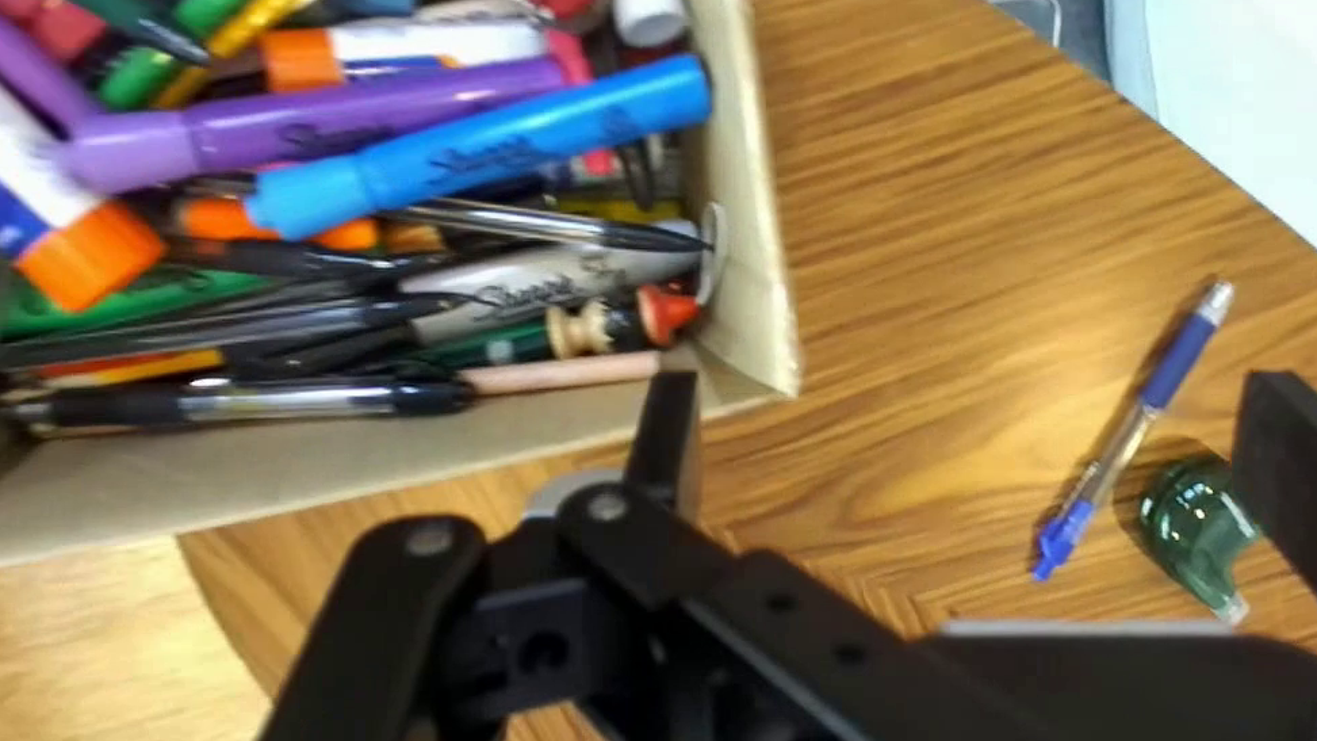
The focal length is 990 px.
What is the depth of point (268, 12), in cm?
25.5
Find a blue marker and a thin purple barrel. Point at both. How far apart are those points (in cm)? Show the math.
Blue marker: at (494, 141), depth: about 25.8 cm
Thin purple barrel: at (27, 65), depth: about 24.0 cm
Gap in the image plane: about 10.9 cm
Depth gap = 25.8 - 24.0 = 1.8 cm
Distance = sqrt(gap in the image plane^2 + depth gap^2) = sqrt(10.9^2 + 1.8^2) = 11.0 cm
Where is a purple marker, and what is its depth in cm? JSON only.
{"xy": [303, 119], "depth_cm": 25.0}
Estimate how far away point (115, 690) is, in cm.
35.1
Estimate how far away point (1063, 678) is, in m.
0.090
